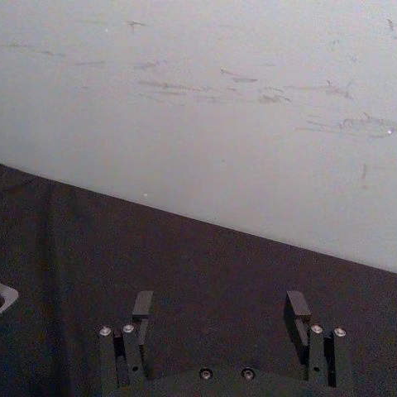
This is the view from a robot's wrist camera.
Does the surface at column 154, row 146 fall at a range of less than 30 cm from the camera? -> no
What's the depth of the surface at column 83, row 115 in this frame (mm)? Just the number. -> 424
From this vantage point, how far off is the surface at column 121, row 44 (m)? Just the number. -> 0.365
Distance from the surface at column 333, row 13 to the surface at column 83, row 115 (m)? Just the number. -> 0.309
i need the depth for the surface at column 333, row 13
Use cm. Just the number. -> 28.2
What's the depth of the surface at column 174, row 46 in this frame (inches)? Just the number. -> 13.6
